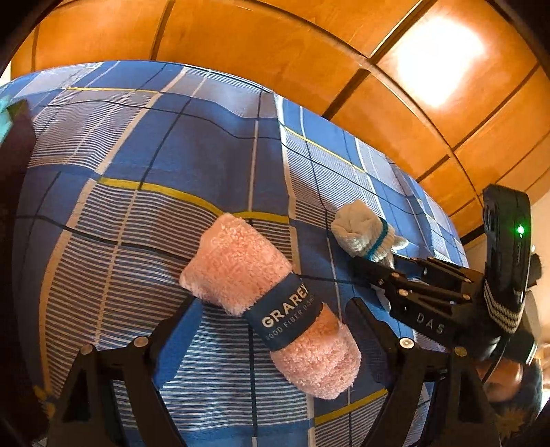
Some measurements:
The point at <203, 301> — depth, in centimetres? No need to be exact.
12 centimetres or so.
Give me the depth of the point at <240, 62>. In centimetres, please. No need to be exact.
28 centimetres or so.
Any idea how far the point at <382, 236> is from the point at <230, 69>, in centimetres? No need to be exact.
I'd say 37 centimetres.
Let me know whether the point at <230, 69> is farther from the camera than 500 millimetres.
no
